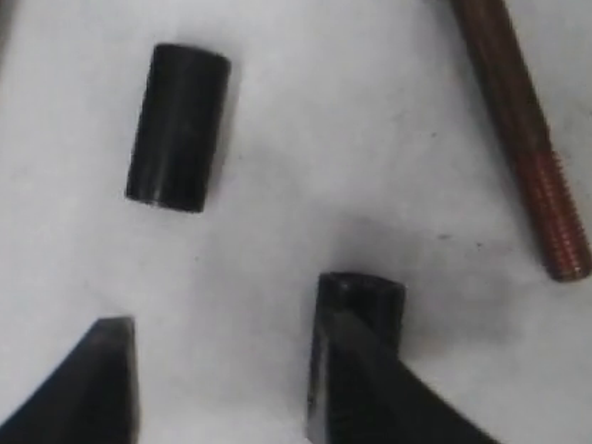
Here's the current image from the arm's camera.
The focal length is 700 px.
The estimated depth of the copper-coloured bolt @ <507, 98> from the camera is 14.0 cm.
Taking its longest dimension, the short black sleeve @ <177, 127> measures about 3.3 cm.
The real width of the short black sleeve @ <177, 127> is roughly 1.7 cm.
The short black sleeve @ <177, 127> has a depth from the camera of 14.3 cm.
